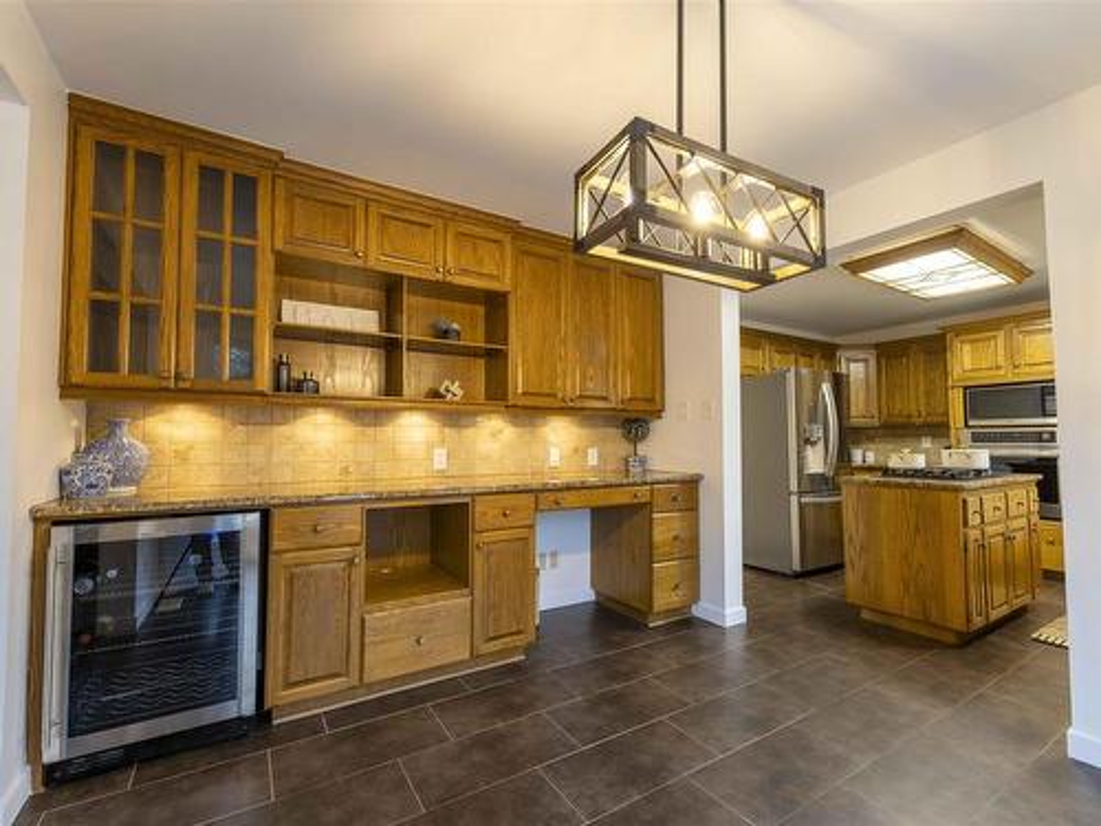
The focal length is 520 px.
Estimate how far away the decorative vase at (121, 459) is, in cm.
221.7
